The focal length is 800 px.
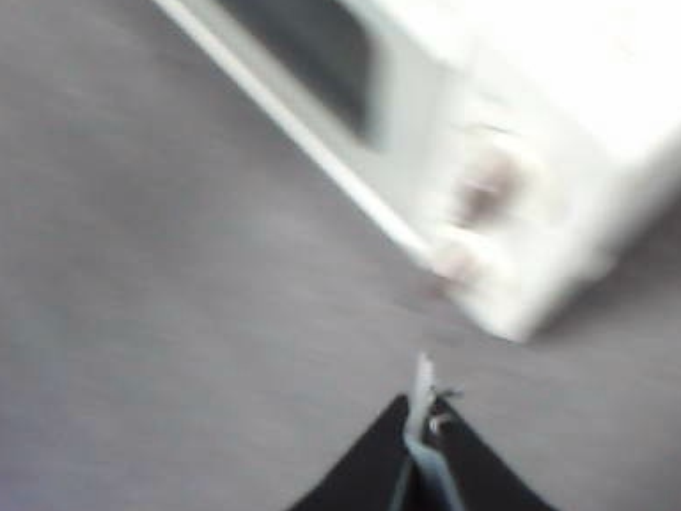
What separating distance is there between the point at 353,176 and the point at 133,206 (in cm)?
11.4

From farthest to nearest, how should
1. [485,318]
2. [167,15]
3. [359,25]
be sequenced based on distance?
[167,15], [485,318], [359,25]

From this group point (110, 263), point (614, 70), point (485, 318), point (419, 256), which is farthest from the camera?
point (110, 263)

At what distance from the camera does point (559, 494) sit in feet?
1.19

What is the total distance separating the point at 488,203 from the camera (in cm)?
24.0

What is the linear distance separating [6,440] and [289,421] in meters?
0.12

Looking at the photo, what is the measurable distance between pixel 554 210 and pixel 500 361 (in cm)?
15.5

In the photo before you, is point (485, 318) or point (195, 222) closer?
point (485, 318)

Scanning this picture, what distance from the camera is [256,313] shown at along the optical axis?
0.40m

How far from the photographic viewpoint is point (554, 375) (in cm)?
38.2

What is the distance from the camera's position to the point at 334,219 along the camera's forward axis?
1.357 feet

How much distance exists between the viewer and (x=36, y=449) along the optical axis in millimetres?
371

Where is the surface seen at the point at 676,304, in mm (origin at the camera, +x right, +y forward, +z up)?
(171, 395, -25)

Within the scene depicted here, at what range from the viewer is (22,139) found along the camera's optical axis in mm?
430

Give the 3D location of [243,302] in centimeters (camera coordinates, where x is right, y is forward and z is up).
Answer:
(-4.7, 39.7, -2.3)

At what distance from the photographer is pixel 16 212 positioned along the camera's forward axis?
0.41 meters

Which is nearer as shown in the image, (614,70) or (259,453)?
(614,70)

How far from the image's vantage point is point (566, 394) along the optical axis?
37.8 centimetres

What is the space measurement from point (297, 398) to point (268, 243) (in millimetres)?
80

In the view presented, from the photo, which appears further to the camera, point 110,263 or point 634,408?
point 110,263

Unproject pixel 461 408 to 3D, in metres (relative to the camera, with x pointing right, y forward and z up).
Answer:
(0.058, 0.377, -0.073)

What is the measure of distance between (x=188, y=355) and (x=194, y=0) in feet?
0.57

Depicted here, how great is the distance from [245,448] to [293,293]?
0.252ft
